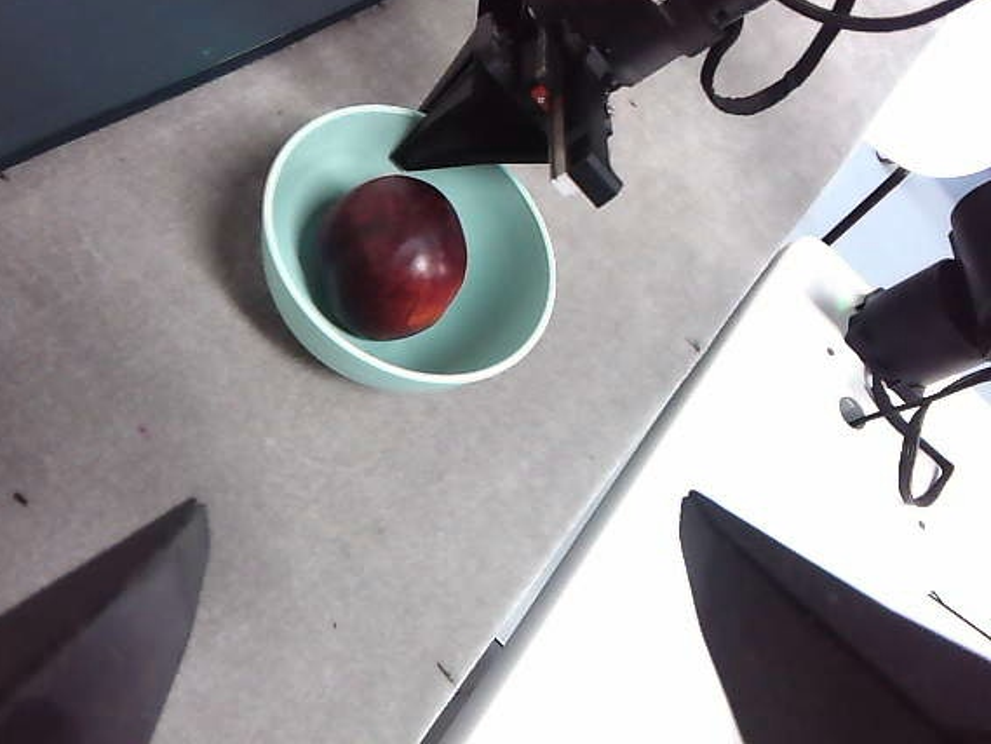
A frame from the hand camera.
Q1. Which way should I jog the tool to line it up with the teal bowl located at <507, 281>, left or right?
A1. Right.

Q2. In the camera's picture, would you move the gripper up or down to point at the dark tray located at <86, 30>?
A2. Up.

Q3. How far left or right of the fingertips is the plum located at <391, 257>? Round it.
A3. 2 centimeters left.

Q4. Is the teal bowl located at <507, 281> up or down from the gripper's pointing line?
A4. Down.

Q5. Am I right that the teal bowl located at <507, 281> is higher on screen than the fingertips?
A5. Yes.

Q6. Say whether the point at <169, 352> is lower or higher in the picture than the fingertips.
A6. Higher.

